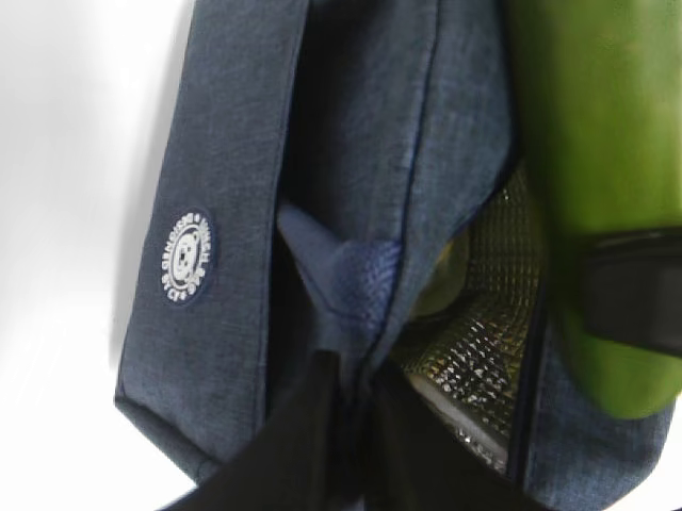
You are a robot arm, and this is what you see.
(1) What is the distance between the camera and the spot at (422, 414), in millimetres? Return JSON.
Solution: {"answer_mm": 88}
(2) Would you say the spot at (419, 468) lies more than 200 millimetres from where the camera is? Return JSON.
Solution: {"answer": false}
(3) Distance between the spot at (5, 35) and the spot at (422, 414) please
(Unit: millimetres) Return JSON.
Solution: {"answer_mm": 249}
